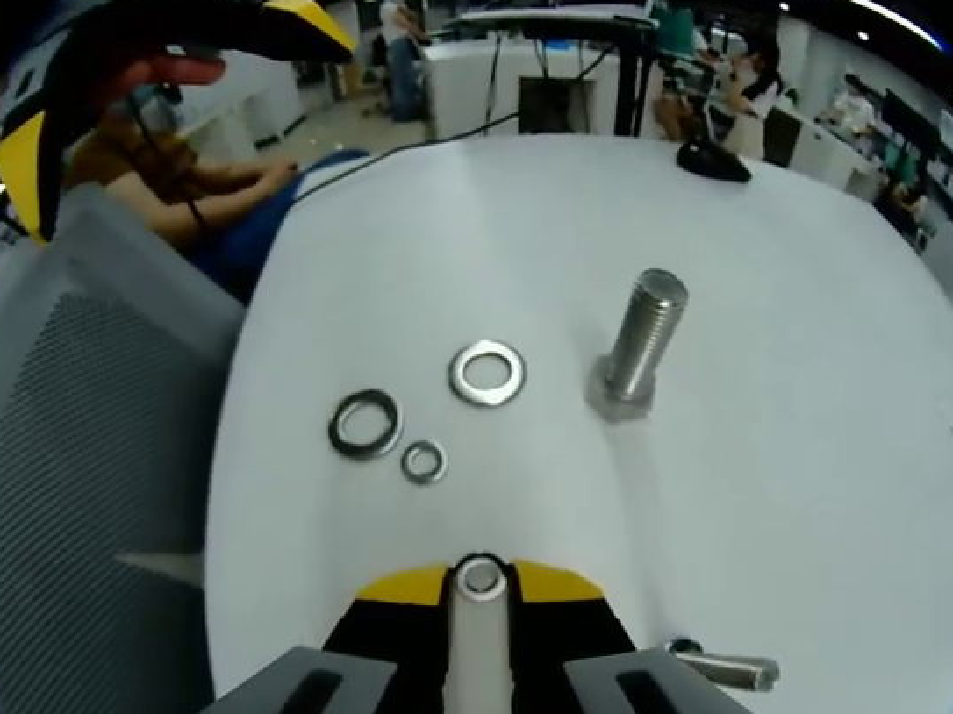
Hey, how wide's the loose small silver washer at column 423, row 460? Probably around 0.02 metres.
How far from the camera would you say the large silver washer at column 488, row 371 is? It's roughly 0.18 metres from the lens.
